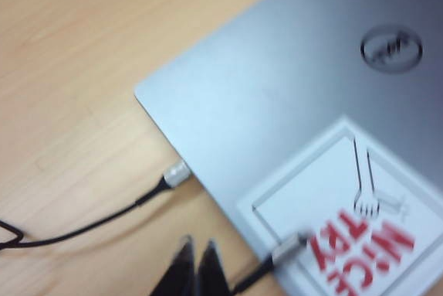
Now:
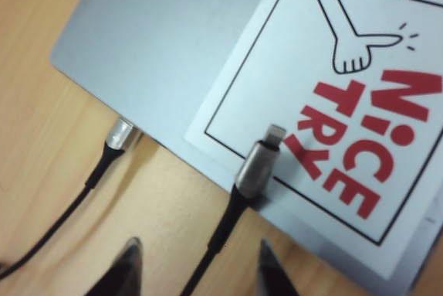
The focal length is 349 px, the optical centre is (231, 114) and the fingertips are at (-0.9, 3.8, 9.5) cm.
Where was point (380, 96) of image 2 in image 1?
[376, 236]
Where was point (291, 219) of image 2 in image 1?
[298, 291]
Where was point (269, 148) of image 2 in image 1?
[303, 243]
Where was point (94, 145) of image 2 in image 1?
[143, 169]
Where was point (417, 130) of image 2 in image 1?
[391, 267]
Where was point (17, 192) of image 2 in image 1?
[54, 176]
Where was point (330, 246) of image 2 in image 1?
out of view
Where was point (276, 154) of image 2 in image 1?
[303, 247]
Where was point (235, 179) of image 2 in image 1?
[271, 253]
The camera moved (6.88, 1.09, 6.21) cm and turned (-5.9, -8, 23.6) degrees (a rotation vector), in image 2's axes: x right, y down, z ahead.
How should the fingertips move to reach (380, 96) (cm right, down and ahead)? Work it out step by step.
In image 1: (376, 236)
Lens distortion: small
Without the rotation = (376, 236) rotated by (5.9, 8, -23.6) degrees = (465, 124)
Parallax in x = 465 − 380 = 85 px
Pixels from centre = 465 − 231 = 234 px
Depth = (focal length × move right − pixels from centre × move ahead) / parallax = (349 × 6.88 − 234 × 6.21) / 85 = (2401.12 − 1453.14) / 85 = 947.98 / 85 = 11.2 cm
Right of the camera = (x − centre x) × depth / focal length = (380 − 231) × 11.2 / 349 = 4.8 cm
Down from the camera = (y − centre y) × depth / focal length = (96 − 114) × 11.2 / 349 = -0.6 cm
From the fingertips = (right, down, depth) − fingertips = (4.8, -0.6, 11.2) − (-0.9, 3.8, 9.5) = (5.7, -4.4, 1.7) cm
Between the fingers? no
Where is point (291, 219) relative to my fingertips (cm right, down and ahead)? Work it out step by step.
In image 1: (298, 291)
Lens distortion: small
Without the rotation = (298, 291) rotated by (5.9, 8, -23.6) degrees = (405, 205)
Parallax in x = 405 − 291 = 114 px
Pixels from centre = 405 − 231 = 174 px
Depth = (focal length × move right − pixels from centre × move ahead) / parallax = (349 × 6.88 − 174 × 6.21) / 114 = (2401.12 − 1080.54) / 114 = 1320.58 / 114 = 11.6 cm
Right of the camera = (x − centre x) × depth / focal length = (291 − 231) × 11.6 / 349 = 2.0 cm
Down from the camera = (y − centre y) × depth / focal length = (219 − 114) × 11.6 / 349 = 3.5 cm
From the fingertips = (right, down, depth) − fingertips = (2.0, 3.5, 11.6) − (-0.9, 3.8, 9.5) = (2.9, -0.3, 2.1) cm
Between the fingers? no
